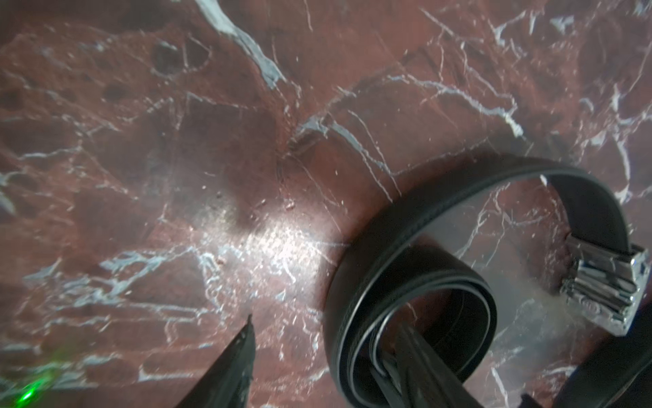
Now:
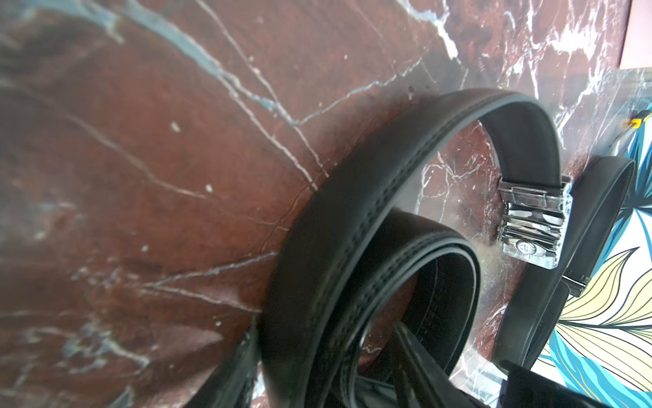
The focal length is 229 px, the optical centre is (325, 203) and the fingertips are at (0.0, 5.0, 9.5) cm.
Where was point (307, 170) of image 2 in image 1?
[392, 200]
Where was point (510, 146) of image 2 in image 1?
[576, 206]
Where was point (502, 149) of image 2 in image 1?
[570, 207]
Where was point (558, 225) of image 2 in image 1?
[630, 292]
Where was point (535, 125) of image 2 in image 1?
[595, 193]
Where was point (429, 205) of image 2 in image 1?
[483, 241]
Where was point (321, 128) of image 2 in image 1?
[406, 177]
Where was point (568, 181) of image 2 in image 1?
[641, 250]
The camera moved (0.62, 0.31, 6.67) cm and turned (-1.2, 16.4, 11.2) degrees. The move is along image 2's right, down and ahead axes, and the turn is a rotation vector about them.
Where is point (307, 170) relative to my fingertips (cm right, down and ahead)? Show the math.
Match in image 1: (392, 200)
Lens distortion: small
Corrected for the turn = (392, 200) rotated by (1.2, -16.4, -11.2) degrees = (323, 189)
Shift in y = 189 − 170 = 19 px
Pixels from centre = 189 − 203 = -14 px
Depth = (focal length × move down − pixels from centre × move ahead) / shift = (229 × 0.31 − (-14) × 6.67) / 19 = (70.99 − (-93.38)) / 19 = 164.37 / 19 = 8.7 cm
Right of the camera = (x − centre x) × depth / focal length = (307 − 325) × 8.7 / 229 = -0.7 cm
Down from the camera = (y − centre y) × depth / focal length = (170 − 203) × 8.7 / 229 = -1.3 cm
From the fingertips = (right, down, depth) − fingertips = (-0.7, -1.3, 8.7) − (0.0, 5.0, 9.5) = (-0.7, -6.3, -0.8) cm
If I closed now, would that point be between the fingertips? no
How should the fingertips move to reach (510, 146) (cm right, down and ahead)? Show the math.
Match in image 1: (576, 206)
Lens distortion: small
Corrected for the turn = (576, 206) rotated by (1.2, -16.4, -11.2) degrees = (461, 168)
Shift in x = 461 − 510 = -49 px
Pixels from centre = 461 − 325 = 136 px
Depth = (focal length × move right − pixels from centre × move ahead) / shift = (229 × 0.62 − 136 × 6.67) / (-49) = (141.98 − 907.12) / (-49) = -765.14 / (-49) = 15.6 cm
Right of the camera ≈ 12.6 cm
Down from the camera ≈ -3.7 cm
From the fingertips = (right, down, depth) − fingertips = (12.6, -3.7, 15.6) − (0.0, 5.0, 9.5) = (12.6, -8.7, 6.1) cm
If I closed now, would that point be between the fingertips? no
